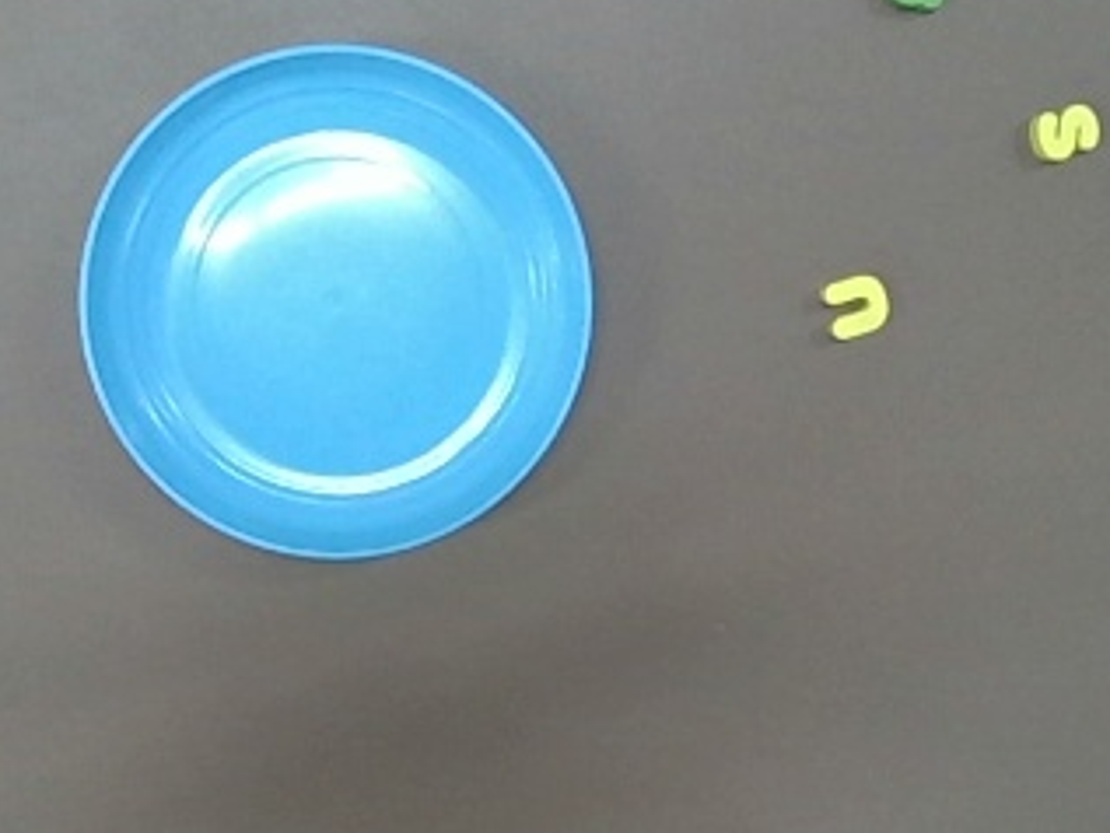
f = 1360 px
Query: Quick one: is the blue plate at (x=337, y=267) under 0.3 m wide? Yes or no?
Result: Yes.
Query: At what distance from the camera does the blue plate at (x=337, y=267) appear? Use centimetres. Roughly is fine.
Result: Close to 54 cm.
